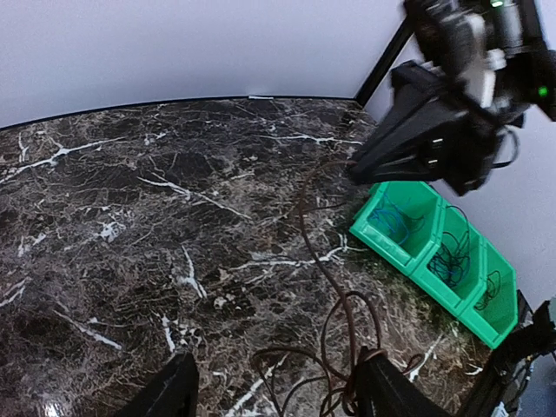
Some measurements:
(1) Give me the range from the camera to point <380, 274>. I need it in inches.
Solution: 17.3
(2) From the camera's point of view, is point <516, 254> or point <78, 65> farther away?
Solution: point <516, 254>
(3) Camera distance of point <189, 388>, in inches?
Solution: 2.8
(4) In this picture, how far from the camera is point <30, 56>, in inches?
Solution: 12.3
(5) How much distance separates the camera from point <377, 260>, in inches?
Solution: 17.9
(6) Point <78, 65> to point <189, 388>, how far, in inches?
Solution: 20.2
